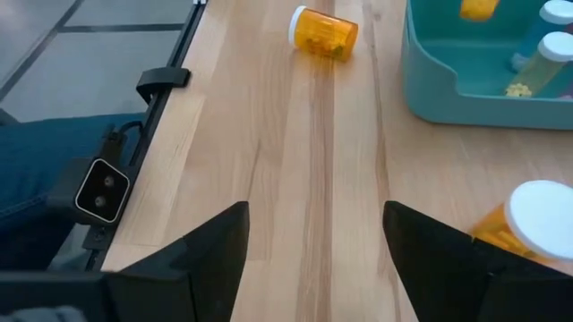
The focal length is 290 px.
Tell me the gap between the fingertips and the capped bottle at (528, 224). Roughly is fine.
Answer: 130mm.
